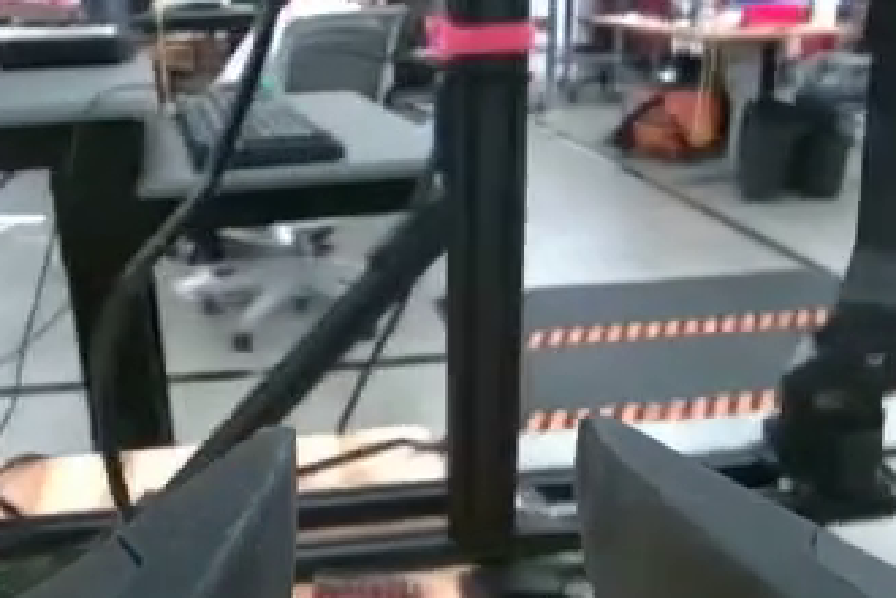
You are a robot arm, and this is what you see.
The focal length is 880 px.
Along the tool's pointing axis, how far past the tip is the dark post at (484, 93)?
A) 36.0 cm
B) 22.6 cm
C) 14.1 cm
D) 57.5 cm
A
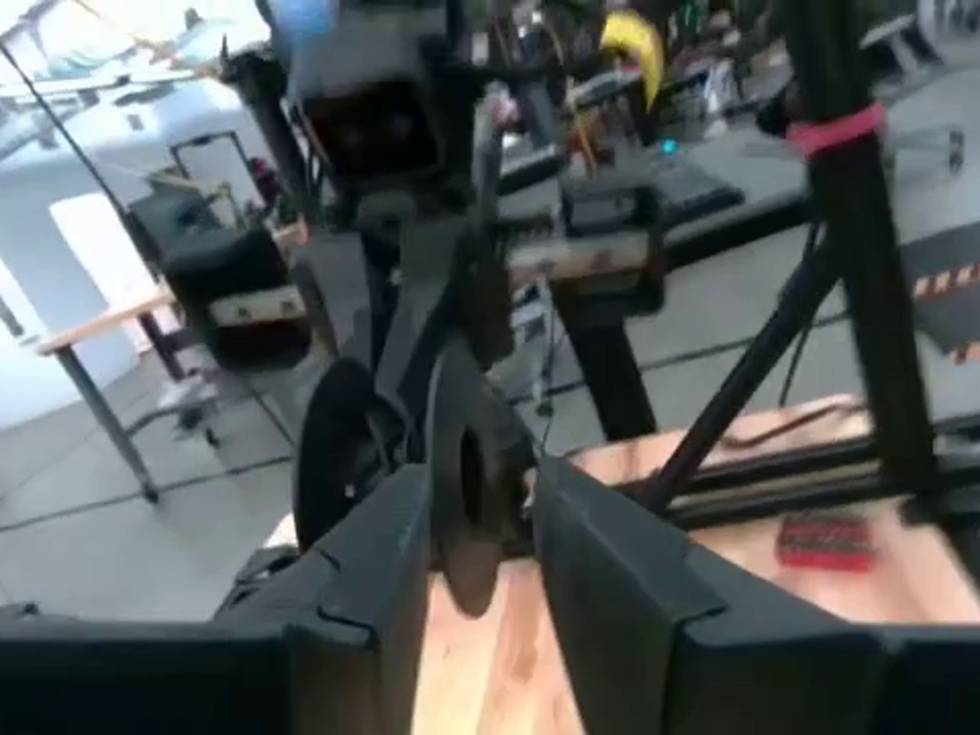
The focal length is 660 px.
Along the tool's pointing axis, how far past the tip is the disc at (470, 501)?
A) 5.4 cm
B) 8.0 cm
A
